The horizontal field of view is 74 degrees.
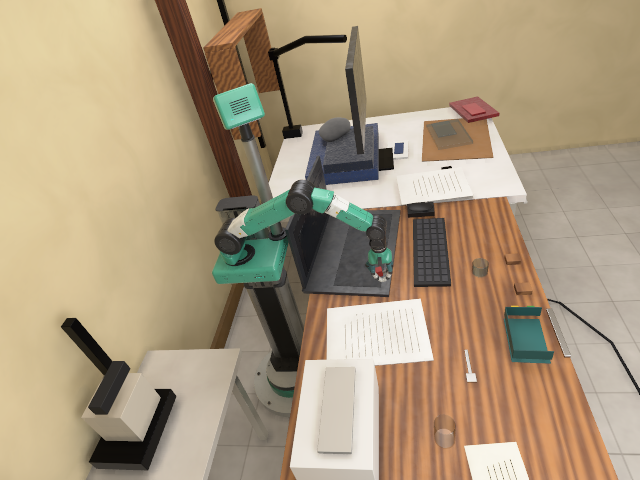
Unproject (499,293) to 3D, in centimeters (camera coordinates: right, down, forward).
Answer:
(75.4, 22.5, 179.8)

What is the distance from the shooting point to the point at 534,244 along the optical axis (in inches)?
119.73

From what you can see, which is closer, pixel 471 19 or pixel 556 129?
pixel 471 19

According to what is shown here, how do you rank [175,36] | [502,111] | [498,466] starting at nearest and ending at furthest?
[498,466]
[175,36]
[502,111]

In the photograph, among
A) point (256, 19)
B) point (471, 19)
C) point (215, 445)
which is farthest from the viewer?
point (471, 19)

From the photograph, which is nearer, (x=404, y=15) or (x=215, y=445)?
(x=215, y=445)

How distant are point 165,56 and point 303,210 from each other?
1.520 m

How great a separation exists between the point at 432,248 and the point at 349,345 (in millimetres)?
650

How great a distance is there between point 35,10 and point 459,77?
118.69 inches

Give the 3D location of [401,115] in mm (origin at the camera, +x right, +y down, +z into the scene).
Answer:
(615, -940, 3231)

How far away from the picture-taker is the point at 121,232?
1939mm

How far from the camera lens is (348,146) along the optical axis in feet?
8.912

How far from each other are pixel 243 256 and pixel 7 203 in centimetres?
84.0

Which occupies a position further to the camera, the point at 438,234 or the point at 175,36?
the point at 175,36

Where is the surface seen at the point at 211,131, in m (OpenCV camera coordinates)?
(-0.682, -0.682, 2.689)

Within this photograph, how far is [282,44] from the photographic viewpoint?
352.9cm

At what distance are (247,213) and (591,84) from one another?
10.816ft

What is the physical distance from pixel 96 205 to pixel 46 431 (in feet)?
2.838

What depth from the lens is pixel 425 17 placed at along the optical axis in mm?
3293

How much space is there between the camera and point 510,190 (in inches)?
90.67

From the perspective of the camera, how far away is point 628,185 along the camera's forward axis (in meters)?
3.338

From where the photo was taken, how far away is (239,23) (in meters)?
2.742

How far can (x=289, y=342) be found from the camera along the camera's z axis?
7.879 ft
